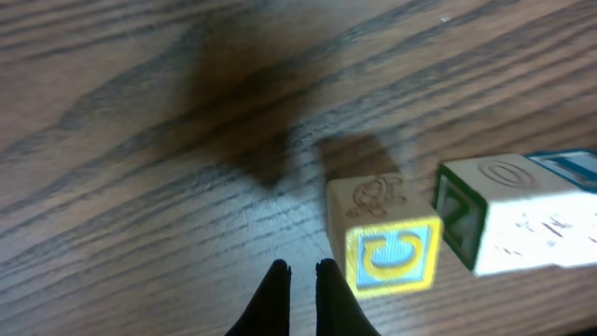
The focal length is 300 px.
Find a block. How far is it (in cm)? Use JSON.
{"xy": [384, 223], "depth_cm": 8.9}
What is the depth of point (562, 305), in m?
0.164
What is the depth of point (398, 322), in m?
0.156
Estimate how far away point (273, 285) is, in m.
0.076
